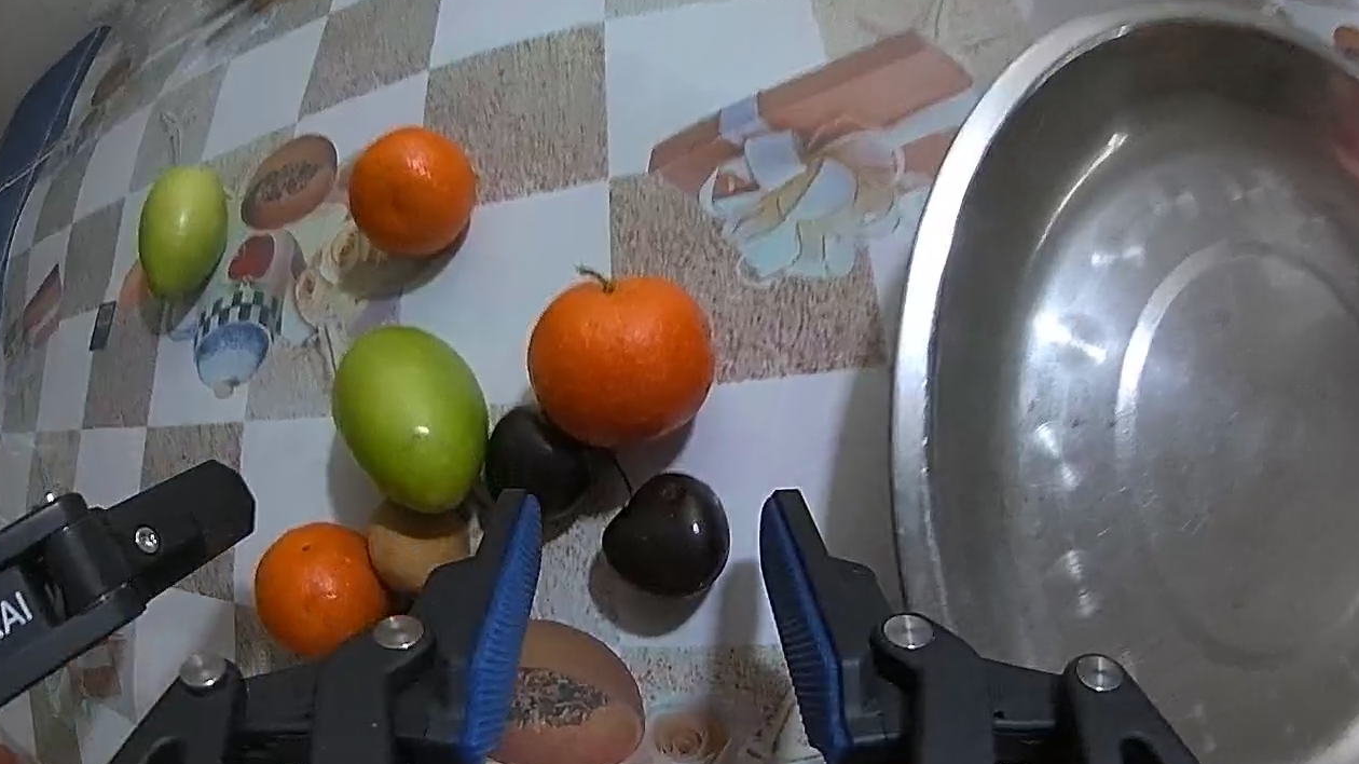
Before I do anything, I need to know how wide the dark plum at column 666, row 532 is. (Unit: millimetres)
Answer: Something like 25 millimetres.
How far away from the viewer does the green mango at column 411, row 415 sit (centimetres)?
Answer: It's roughly 13 centimetres from the lens.
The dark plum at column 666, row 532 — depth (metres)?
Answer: 0.13 metres.
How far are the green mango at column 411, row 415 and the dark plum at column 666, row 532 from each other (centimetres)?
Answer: 6 centimetres or so.
